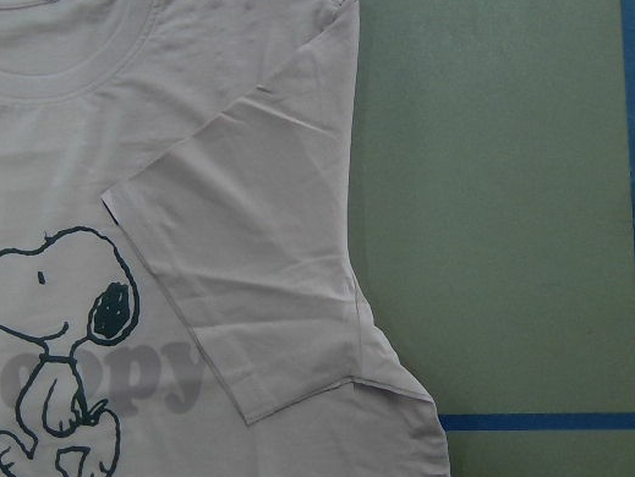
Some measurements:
Query: Give me the range from the camera to the spot at (329,62).
Result: 0.360 metres.
Query: Compute the depth of the spot at (592,357) in camera coordinates.
Result: Around 0.339 metres.
Query: the depth at the spot at (603,133)?
Result: I'd estimate 0.343 metres.
Query: What depth does the camera see the spot at (88,258) at?
Result: Estimated at 0.369 metres.
Query: depth from camera for the spot at (284,329)
Result: It's about 0.352 metres away.
Query: Find the distance between the spot at (465,66) and the camera.
Result: Close to 0.353 metres.
Query: Length of the straight line joining the spot at (603,133) and the spot at (284,329)?
Result: 0.229 metres or so.
Query: Guess how far the spot at (447,261) is from the lens.
Result: That's 0.349 metres.
